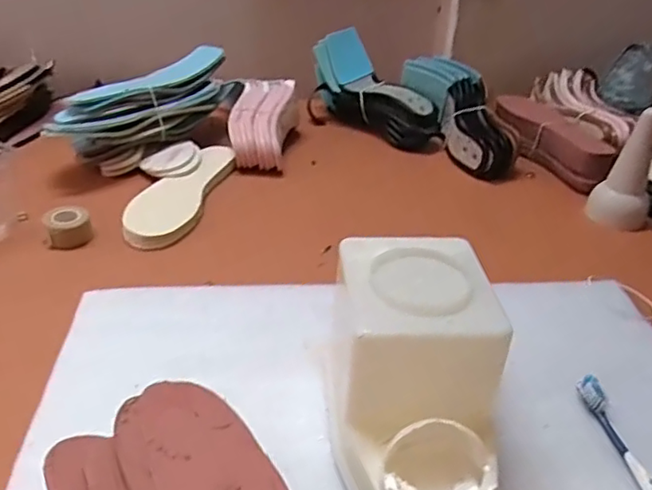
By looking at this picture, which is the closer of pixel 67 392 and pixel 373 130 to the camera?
pixel 67 392

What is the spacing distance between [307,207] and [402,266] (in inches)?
13.41

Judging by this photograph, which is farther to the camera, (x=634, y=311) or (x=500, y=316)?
(x=634, y=311)

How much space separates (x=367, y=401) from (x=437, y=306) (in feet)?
0.246

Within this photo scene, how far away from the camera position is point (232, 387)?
45.8cm

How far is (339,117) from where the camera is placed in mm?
937

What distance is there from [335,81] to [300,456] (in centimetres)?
62.8

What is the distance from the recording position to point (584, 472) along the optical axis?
41.8 cm

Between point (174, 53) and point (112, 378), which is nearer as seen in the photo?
point (112, 378)

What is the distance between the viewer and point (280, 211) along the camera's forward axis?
72.3 centimetres

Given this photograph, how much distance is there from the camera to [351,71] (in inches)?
36.32

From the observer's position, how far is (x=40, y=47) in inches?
38.40

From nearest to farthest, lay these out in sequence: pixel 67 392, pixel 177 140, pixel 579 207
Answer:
pixel 67 392
pixel 579 207
pixel 177 140

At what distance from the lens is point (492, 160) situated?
30.50 inches

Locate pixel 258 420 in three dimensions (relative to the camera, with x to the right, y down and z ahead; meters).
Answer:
(-0.050, 0.129, 0.440)

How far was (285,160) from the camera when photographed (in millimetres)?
817

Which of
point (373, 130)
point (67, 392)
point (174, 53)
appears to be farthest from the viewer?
point (174, 53)

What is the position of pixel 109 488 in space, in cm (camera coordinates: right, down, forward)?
(-10.7, 12.1, 29.6)

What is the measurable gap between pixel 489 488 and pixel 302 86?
0.814 meters

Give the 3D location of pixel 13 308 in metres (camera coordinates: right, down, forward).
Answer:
(-0.288, 0.058, 0.550)

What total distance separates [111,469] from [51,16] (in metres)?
0.879

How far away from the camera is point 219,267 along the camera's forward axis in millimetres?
623

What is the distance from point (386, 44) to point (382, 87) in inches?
7.16
